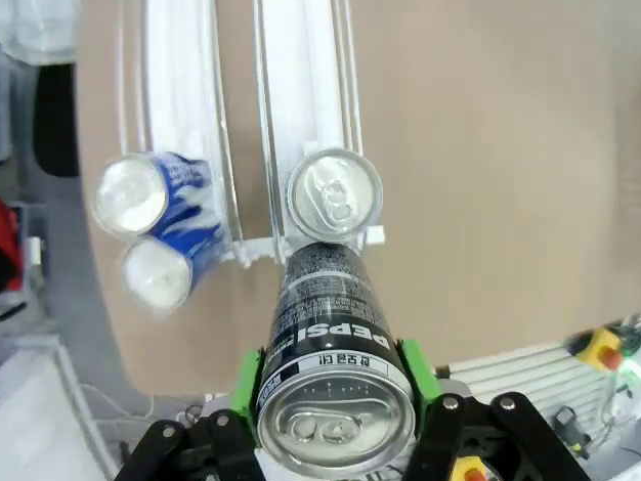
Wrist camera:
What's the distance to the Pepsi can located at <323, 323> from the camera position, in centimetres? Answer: Roughly 12.5 centimetres from the viewpoint.
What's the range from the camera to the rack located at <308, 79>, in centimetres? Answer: About 32.6 centimetres from the camera.
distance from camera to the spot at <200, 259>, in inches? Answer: It's about 9.7 inches away.
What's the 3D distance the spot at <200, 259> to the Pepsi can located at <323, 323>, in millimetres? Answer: The distance is about 147 millimetres.
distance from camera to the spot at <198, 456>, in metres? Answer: I'd estimate 0.092 metres.
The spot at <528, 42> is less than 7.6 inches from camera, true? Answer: Nope
